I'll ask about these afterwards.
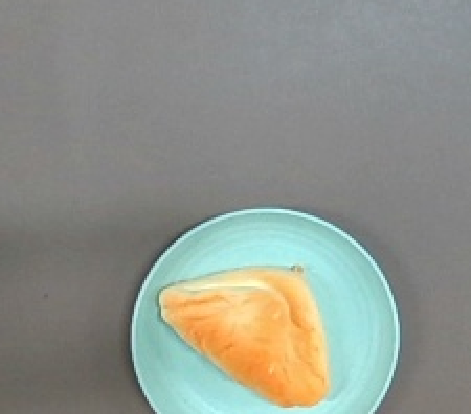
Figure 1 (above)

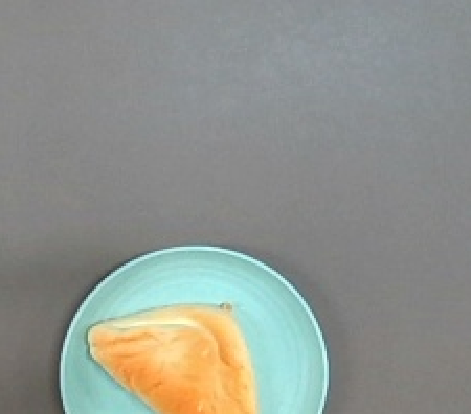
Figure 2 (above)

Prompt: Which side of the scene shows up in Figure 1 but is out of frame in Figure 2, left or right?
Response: left

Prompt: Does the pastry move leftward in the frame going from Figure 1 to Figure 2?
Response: yes

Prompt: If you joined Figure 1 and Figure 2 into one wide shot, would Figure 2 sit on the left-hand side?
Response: no

